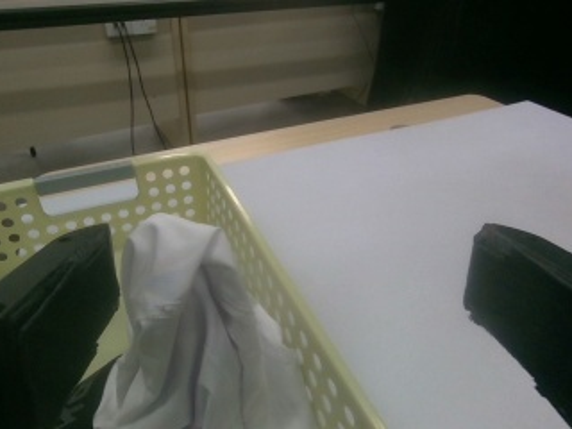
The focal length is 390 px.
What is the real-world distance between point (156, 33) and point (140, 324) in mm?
1441

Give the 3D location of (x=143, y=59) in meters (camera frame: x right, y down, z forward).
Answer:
(-0.518, -0.563, 1.366)

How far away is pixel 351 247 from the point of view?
380 millimetres

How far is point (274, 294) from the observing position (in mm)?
240

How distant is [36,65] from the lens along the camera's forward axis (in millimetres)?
1192

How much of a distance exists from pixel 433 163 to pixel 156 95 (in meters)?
1.24

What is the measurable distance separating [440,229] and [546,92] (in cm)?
125.5

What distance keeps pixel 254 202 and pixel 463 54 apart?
143.5 centimetres

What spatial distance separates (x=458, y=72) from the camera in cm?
155.8

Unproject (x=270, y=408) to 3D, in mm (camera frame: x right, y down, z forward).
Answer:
(-8, 101, 201)

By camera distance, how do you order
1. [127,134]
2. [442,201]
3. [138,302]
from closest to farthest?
[138,302]
[442,201]
[127,134]

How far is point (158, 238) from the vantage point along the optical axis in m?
0.16

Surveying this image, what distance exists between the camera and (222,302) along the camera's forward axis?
0.17 metres

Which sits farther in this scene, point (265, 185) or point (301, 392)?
point (265, 185)

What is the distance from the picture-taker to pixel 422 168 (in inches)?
19.92

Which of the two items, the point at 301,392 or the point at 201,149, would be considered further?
the point at 201,149

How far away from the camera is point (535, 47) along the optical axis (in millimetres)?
1365
